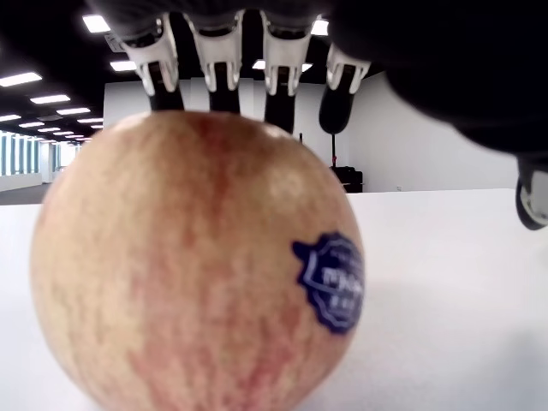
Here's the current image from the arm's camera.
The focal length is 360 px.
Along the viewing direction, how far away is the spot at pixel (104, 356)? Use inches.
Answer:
The camera is 1.9 in from the spot at pixel (104, 356).
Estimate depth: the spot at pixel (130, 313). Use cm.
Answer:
Approximately 4.8 cm.
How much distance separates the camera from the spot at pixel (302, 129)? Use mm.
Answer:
Maybe 5372 mm.
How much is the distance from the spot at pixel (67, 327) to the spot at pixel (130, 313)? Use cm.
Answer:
1.5 cm
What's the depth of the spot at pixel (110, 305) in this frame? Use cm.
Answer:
The spot at pixel (110, 305) sits about 4.9 cm away.
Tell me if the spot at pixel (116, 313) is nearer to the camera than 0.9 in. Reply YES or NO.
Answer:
NO
